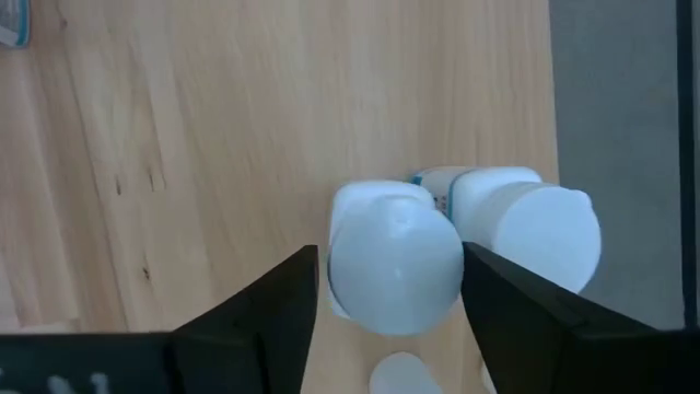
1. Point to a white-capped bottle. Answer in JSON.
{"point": [391, 257]}
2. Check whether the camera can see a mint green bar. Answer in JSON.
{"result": false}
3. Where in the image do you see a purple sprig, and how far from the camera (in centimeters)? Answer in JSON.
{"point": null, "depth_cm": null}
